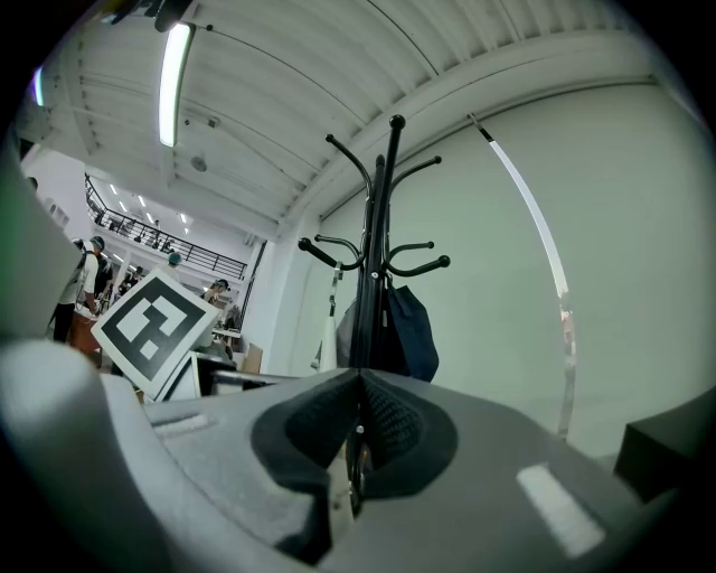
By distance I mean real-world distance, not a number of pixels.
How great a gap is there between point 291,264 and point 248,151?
1.384m

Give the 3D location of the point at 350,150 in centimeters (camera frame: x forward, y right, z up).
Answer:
(125.4, -7.1, 117.9)

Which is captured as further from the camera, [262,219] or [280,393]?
[262,219]

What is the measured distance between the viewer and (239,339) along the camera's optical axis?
275.8 centimetres

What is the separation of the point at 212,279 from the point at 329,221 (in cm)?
723.8

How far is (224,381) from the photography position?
0.076m

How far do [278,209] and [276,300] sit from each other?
5.119ft

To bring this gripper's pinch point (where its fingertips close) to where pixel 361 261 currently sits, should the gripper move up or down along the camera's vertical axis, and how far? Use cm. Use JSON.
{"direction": "up", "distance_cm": 9.6}

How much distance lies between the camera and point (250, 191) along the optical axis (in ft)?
6.383

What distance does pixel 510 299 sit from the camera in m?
0.453

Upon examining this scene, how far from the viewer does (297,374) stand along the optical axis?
127.8cm

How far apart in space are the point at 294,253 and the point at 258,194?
1235mm

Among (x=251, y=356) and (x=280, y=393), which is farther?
(x=251, y=356)

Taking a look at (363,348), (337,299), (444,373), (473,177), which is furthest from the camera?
(337,299)

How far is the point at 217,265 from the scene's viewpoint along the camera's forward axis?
6.012 m

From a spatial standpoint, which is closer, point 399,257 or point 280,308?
point 399,257

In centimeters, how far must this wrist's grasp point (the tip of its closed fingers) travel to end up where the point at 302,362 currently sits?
137.4

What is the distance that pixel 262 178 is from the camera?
174.8 cm

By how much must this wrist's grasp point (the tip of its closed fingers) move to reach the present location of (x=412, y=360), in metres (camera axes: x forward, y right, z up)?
(0.112, 0.081, -0.053)

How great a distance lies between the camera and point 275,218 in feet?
8.228

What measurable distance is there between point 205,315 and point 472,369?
67.3 cm

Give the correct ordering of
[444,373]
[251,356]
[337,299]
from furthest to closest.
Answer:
[251,356]
[337,299]
[444,373]

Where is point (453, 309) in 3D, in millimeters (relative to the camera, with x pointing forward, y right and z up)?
(595, 363, -94)

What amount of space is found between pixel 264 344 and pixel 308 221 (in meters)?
1.436

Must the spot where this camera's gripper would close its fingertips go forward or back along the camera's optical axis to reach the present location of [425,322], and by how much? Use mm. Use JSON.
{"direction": "forward", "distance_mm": 164}

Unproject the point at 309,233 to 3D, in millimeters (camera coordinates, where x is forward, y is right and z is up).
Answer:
(1837, -563, 587)

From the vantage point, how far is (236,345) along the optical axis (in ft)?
8.752
